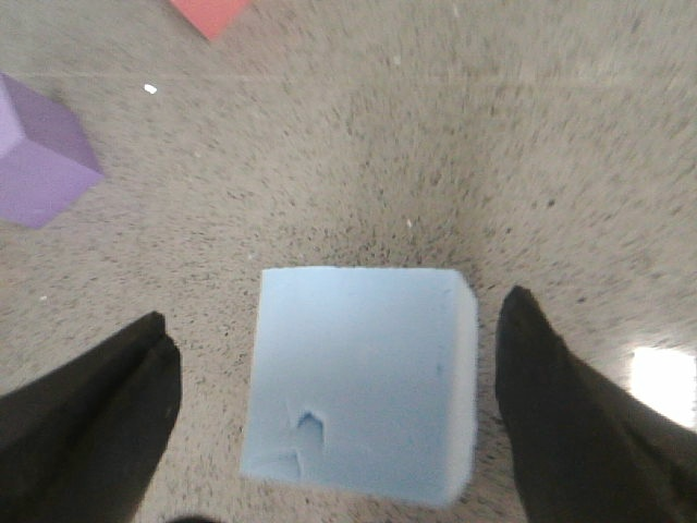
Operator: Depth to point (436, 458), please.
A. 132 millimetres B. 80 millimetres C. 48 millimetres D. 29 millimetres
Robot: A
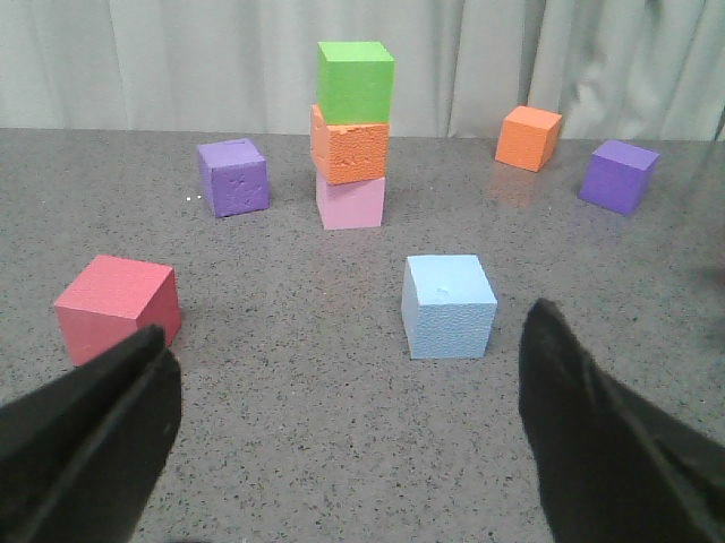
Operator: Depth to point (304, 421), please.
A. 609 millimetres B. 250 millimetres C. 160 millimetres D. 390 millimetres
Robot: D
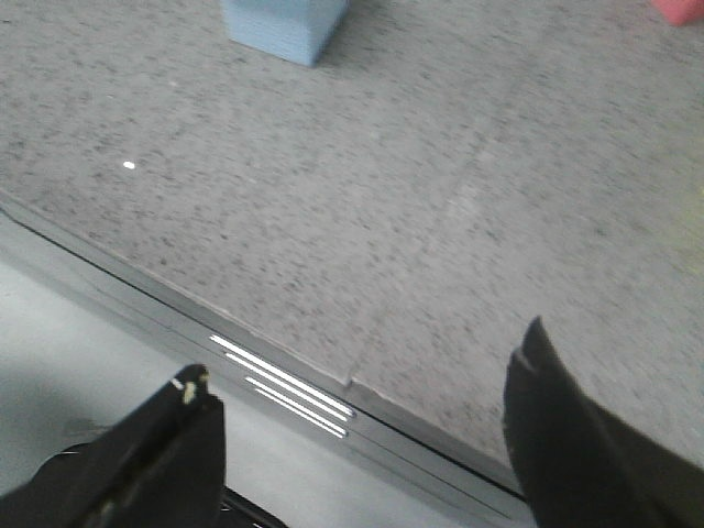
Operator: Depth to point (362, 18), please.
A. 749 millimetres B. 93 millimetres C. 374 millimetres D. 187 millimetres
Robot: C
